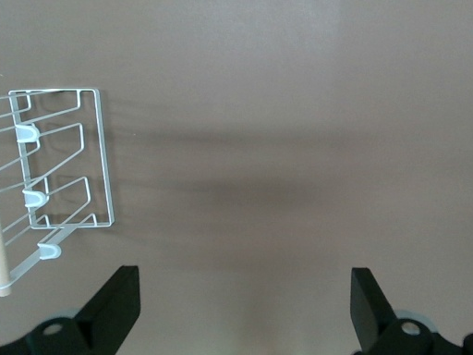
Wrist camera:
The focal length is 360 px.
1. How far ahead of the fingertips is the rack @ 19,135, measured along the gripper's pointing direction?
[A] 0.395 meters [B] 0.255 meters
B
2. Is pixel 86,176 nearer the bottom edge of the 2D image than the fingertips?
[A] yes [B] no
B
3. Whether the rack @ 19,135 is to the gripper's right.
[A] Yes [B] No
B
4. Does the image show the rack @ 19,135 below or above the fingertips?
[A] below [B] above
B
